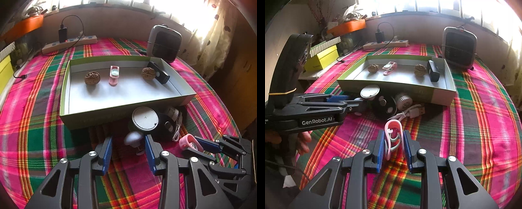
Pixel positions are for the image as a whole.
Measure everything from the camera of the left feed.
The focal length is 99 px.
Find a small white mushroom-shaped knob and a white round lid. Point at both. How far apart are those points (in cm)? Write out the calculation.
Small white mushroom-shaped knob: at (133, 138), depth ≈ 10.9 cm
White round lid: at (145, 118), depth ≈ 12.0 cm
Offset across the image ≈ 2.7 cm
Depth offset = 12.0 - 10.9 = 1.1 cm
Total distance = sqrt(offset across the image^2 + depth offset^2) = sqrt(2.7^2 + 1.1^2) = 2.9 cm
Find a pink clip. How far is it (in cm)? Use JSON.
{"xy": [114, 75], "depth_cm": 17.3}
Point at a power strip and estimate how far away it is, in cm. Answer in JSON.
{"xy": [70, 44], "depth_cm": 29.2}
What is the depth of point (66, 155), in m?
0.099
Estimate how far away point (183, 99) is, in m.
0.164
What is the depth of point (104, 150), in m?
0.085
